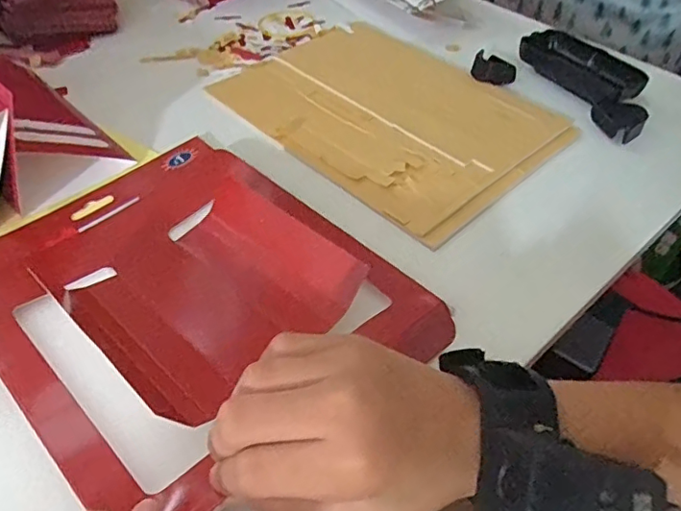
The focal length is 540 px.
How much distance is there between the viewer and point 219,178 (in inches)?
14.68

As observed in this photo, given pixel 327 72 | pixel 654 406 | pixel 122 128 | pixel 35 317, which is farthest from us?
pixel 327 72

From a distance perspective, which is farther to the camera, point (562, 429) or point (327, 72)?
point (327, 72)

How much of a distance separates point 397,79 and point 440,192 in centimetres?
14.2

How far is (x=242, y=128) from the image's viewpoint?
0.425m

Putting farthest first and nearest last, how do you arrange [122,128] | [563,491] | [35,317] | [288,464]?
1. [122,128]
2. [35,317]
3. [563,491]
4. [288,464]

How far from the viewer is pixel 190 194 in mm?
368

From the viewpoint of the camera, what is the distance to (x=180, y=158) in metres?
0.401

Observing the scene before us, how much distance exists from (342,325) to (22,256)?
203 millimetres

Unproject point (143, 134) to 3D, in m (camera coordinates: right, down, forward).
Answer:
(-0.154, -0.095, 0.421)

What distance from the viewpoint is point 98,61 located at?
497 mm

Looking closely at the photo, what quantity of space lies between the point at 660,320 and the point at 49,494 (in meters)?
0.645

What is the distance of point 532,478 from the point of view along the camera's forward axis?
21.8 cm

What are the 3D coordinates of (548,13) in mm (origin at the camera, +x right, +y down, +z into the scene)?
(486, -563, 1252)

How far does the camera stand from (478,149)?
1.350 ft

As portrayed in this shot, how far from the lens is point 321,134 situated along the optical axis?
1.383 ft

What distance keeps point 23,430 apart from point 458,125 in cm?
35.6

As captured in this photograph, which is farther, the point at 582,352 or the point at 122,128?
the point at 582,352

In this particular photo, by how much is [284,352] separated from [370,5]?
461 millimetres

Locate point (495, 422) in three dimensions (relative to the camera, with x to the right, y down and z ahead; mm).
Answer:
(66, 71, 229)

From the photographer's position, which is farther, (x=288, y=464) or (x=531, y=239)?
(x=531, y=239)

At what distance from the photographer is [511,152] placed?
1.349 feet

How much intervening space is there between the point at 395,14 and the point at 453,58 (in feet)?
0.243
